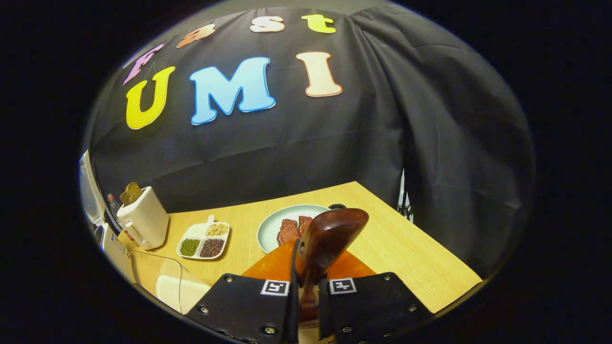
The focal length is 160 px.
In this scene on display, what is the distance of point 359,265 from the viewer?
0.285ft

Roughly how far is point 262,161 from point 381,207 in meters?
0.444

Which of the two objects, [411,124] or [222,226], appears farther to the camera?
[411,124]

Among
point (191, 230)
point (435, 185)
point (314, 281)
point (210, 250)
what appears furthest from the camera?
point (435, 185)

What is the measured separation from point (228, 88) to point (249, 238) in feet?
1.919

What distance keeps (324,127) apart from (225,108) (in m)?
0.397

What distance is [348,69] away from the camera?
0.524m

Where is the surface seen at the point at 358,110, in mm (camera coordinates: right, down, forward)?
(217, -312, 572)

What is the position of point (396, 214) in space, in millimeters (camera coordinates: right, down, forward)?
(232, 115, 341)

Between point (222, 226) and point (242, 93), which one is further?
point (242, 93)

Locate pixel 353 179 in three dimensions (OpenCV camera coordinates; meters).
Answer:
(0.206, 0.023, 0.658)

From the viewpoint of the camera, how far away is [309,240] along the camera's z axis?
0.234ft

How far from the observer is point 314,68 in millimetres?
500

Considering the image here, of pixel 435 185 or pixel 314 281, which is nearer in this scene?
pixel 314 281

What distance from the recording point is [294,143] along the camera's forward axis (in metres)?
0.571

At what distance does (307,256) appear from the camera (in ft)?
0.241

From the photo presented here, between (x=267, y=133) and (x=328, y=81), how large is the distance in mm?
355

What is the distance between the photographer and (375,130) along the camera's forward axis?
1.960 feet

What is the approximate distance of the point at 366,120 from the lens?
0.589 meters

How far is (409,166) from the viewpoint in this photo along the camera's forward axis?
609 mm

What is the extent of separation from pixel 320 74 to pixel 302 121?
262 mm

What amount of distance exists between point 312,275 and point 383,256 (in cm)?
23.2

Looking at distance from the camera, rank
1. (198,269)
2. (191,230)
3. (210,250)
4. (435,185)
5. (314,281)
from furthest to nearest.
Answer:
(435,185)
(191,230)
(210,250)
(198,269)
(314,281)
